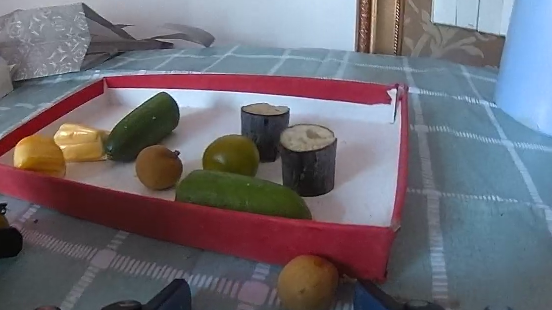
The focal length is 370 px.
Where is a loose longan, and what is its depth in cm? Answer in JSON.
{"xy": [308, 285], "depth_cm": 14.8}
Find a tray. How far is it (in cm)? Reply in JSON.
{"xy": [204, 224], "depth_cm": 17.8}
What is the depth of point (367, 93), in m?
0.31
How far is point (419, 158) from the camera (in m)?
0.27
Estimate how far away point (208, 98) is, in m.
0.35
